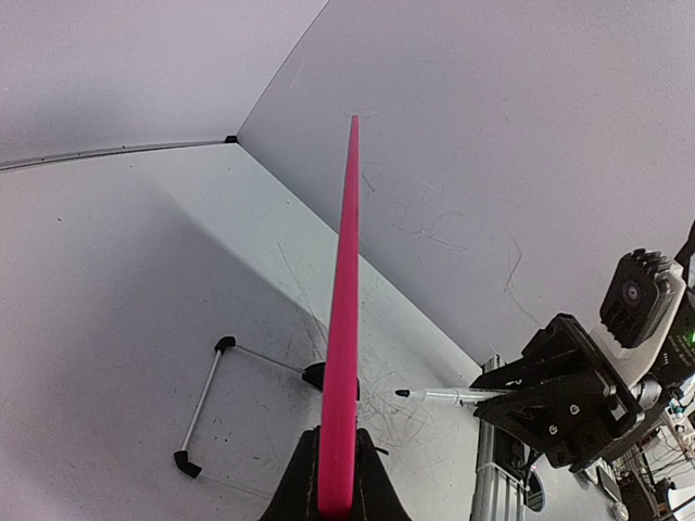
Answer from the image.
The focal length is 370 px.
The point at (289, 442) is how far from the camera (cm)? 33 cm.
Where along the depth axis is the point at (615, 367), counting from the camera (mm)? Estimated at 186 mm.
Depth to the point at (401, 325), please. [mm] Estimated at 630 mm.
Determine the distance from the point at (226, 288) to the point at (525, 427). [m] The distance is about 0.36 m.
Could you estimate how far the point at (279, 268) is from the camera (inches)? Maybe 21 in.
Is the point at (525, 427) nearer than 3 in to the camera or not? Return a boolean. False
